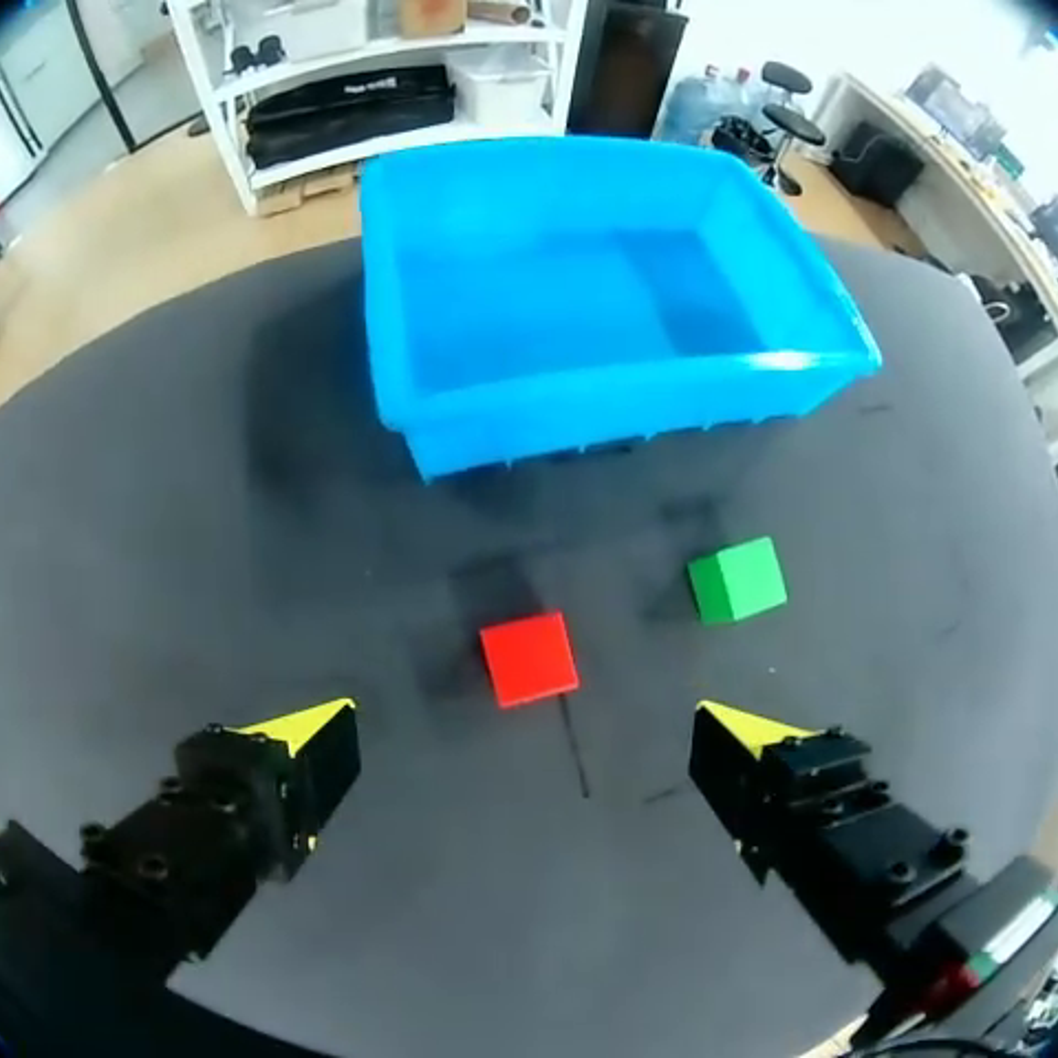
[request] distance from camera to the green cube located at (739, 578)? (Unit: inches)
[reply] around 6.9 in
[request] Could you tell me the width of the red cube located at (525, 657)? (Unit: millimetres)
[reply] around 31 mm
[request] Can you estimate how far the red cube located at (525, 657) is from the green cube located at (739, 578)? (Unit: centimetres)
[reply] around 9.2 cm
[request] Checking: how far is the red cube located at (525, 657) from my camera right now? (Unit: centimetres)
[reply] around 16.3 cm
